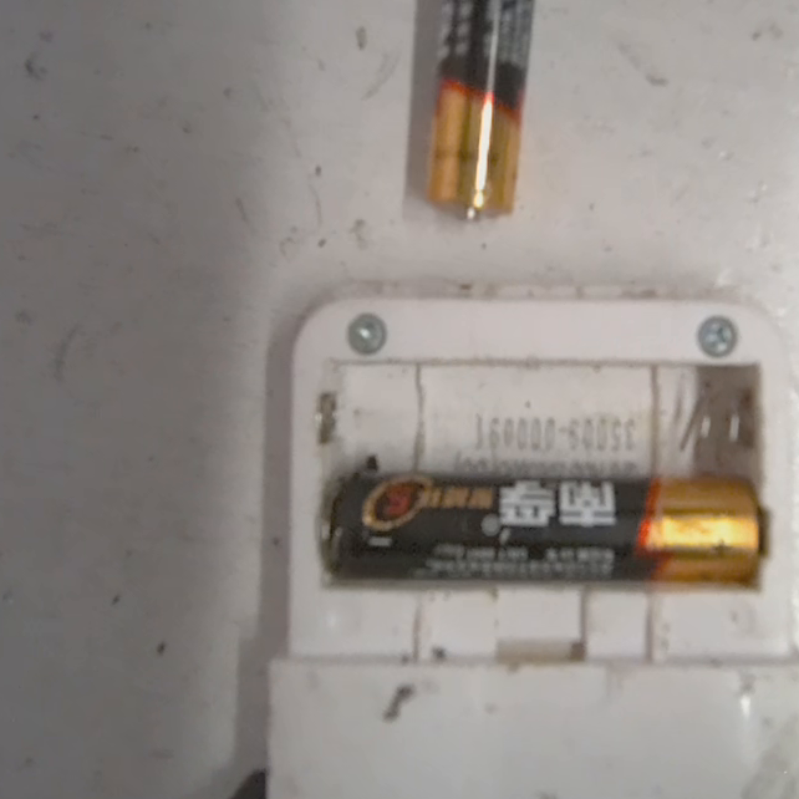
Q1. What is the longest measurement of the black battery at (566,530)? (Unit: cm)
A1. Approximately 4.4 centimeters.

